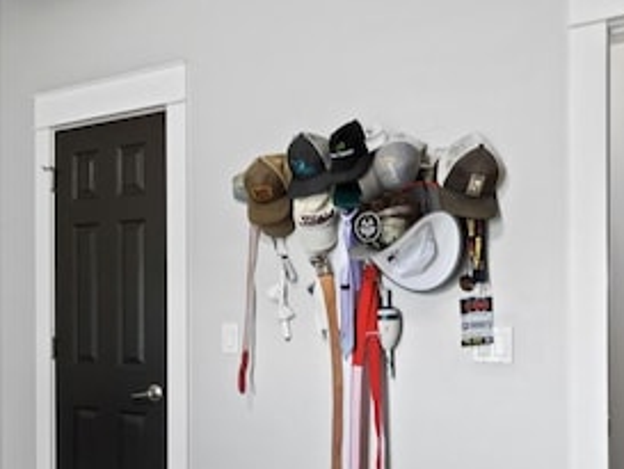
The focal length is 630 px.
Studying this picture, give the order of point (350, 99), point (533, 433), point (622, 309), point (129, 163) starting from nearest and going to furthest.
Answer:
point (533, 433)
point (350, 99)
point (129, 163)
point (622, 309)

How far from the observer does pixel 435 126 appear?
216 centimetres

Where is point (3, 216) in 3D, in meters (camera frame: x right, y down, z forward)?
(-1.47, -0.08, 2.90)

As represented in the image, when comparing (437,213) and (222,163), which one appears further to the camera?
(222,163)

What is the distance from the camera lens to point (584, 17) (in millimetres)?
2012

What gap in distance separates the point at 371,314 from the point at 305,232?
0.36 metres

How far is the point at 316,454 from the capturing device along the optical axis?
7.14 ft

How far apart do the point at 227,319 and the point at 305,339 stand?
333mm

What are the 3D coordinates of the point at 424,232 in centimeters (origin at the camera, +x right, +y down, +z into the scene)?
(34, 1, 203)

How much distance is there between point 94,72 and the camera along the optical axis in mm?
2767

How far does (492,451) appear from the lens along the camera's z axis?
6.44 ft

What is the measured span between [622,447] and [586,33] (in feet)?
7.40

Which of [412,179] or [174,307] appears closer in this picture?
[412,179]

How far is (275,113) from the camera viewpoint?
240cm

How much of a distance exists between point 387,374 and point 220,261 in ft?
2.54

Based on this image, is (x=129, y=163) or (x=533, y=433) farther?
(x=129, y=163)

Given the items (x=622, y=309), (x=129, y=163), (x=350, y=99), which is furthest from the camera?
(x=622, y=309)

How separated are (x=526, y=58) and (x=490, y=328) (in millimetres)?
827

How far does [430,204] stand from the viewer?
209 cm

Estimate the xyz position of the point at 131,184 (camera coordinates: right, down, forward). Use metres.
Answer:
(-0.78, -0.20, 2.67)

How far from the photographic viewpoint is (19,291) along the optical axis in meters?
2.83

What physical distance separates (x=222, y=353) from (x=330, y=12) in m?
1.29

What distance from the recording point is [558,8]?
2056mm
